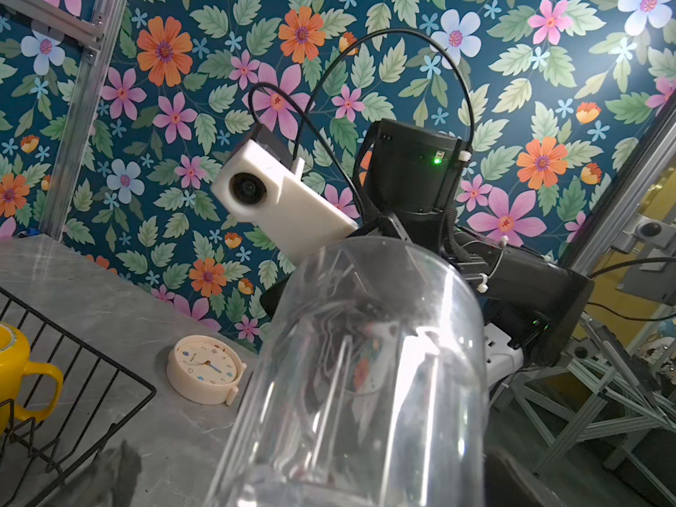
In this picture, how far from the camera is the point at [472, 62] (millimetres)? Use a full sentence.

The point at [472, 62] has a depth from the camera of 684 mm.

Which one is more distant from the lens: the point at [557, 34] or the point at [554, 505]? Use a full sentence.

Of the point at [557, 34] and the point at [554, 505], the one with the larger depth is the point at [557, 34].

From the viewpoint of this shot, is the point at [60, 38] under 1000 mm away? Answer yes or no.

Yes

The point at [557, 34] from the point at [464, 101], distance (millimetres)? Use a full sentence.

The point at [557, 34] and the point at [464, 101] sit about 174 mm from each other.

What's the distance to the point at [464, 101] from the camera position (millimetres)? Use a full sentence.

From where the picture was taken, the point at [464, 101] is about 697 mm away.

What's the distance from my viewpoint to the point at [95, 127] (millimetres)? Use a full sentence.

Relative to the camera, the point at [95, 127] sits at a depth of 731 mm.

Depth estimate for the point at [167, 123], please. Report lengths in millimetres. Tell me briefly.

The point at [167, 123] sits 727 mm from the camera.

